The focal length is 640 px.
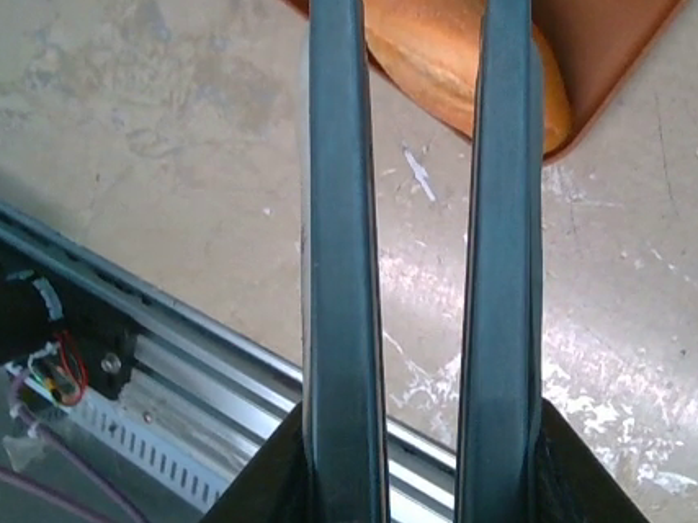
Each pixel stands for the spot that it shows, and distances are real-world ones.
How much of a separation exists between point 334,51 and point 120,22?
16.32 inches

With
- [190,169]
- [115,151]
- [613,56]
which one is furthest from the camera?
[115,151]

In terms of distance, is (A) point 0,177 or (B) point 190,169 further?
(A) point 0,177

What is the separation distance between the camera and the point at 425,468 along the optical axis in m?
0.072

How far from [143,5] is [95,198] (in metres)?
0.149

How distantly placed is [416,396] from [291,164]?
160 mm

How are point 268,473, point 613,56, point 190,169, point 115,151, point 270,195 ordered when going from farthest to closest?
point 115,151 → point 190,169 → point 270,195 → point 613,56 → point 268,473

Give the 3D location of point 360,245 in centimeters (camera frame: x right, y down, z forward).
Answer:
(0.2, -0.2, 8.3)

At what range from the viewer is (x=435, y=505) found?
2.54 inches

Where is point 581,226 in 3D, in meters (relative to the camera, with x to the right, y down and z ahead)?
(0.118, -0.018, 0.316)

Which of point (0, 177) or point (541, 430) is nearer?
point (541, 430)

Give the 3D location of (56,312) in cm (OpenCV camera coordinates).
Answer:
(-22.7, 3.9, 52.9)

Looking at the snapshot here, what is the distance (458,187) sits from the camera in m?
0.346

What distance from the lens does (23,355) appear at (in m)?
0.524

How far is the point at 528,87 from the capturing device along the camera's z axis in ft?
0.278

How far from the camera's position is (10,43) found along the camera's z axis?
0.510 m

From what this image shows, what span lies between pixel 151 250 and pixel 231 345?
0.092m

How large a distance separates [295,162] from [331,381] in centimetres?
32.7

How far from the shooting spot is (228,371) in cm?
46.9

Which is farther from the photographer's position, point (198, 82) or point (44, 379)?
point (44, 379)

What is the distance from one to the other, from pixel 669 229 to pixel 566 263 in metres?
0.054

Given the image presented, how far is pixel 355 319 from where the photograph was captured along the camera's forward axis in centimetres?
8.2

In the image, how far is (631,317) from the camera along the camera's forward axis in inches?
12.36
